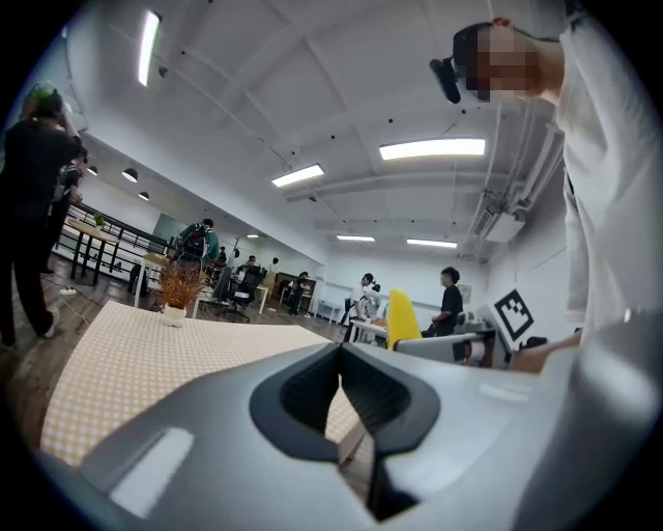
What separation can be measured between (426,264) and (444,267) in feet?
1.886

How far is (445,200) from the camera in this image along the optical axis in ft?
8.975

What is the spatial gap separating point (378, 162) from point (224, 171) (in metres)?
3.309

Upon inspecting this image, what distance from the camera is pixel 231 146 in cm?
269.6

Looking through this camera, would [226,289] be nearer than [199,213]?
Yes

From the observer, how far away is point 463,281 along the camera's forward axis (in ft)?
12.613

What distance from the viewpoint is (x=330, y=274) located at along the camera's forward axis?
568.6 cm

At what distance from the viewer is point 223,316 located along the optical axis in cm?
253.5

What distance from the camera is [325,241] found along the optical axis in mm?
6033

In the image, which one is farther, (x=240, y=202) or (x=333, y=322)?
(x=333, y=322)

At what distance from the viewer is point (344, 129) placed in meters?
2.105

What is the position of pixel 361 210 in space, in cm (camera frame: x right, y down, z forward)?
(73.0, -148.0, 403.6)

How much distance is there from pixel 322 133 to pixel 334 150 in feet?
1.324

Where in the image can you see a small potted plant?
(177,290)

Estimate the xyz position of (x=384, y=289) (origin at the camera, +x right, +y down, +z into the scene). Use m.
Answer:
(1.617, 0.784, 4.798)

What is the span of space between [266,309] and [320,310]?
1.948m

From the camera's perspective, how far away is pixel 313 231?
547.1 centimetres

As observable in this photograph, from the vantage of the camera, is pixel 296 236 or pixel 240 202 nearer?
pixel 240 202
